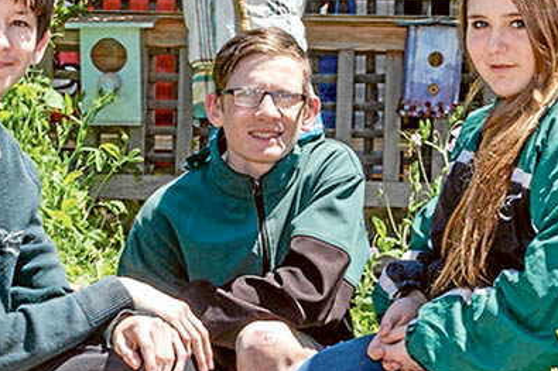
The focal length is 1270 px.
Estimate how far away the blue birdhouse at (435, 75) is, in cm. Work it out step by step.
Opposite edges: (435, 22), (429, 116)
Physical size ≈ 38.4 cm
Size in the image = √((435 - 429)² + (116 - 22)²) = 94 px
Depth = focal length · physical size / size in the image = 1270 · 38.4 / 94 = 518.8 cm
